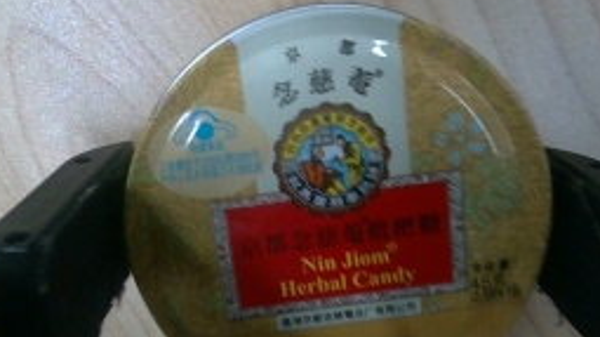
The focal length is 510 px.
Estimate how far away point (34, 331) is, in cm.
6.5
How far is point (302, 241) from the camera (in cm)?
8.5
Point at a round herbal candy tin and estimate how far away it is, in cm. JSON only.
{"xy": [340, 180], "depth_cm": 8.3}
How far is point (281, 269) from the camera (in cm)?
8.6
